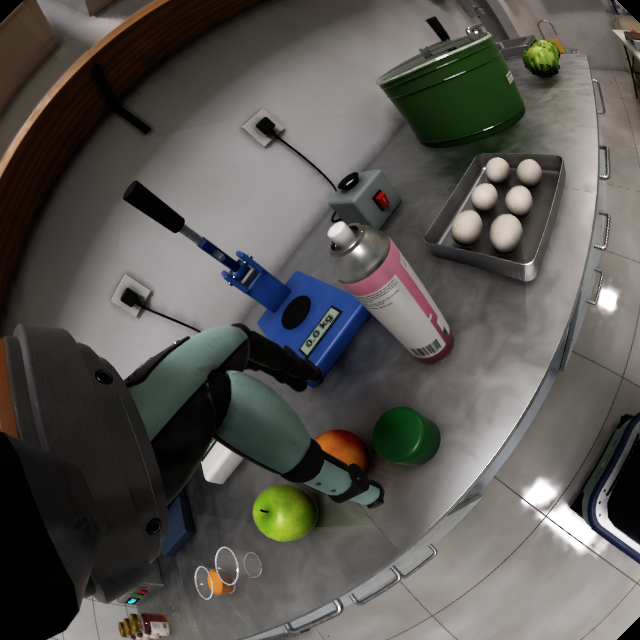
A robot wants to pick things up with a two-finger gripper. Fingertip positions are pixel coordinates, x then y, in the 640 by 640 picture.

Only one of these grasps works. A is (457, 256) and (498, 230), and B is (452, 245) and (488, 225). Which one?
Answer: B

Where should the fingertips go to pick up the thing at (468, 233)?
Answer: [[448, 243], [491, 225]]

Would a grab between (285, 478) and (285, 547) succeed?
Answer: Yes

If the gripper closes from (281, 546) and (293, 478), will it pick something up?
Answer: Yes

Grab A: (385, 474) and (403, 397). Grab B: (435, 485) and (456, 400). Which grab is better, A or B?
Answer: A

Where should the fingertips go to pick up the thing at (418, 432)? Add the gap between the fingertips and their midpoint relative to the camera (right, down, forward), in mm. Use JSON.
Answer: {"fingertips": [[395, 472], [423, 404]], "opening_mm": 75, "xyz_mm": [90, 119, 235]}

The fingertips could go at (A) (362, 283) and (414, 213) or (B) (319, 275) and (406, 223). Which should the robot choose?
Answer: B

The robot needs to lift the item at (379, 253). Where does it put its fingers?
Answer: [[334, 290], [385, 223]]

